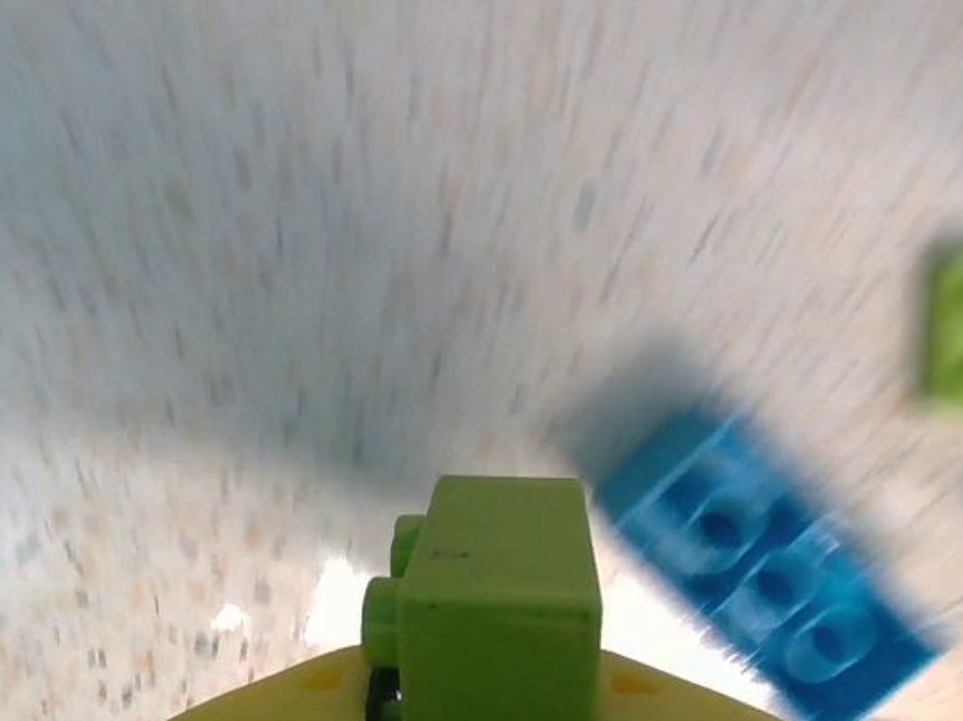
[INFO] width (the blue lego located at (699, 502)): 1.1 in
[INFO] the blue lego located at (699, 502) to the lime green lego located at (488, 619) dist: 2.8 in
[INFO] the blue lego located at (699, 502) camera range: 5.0 in
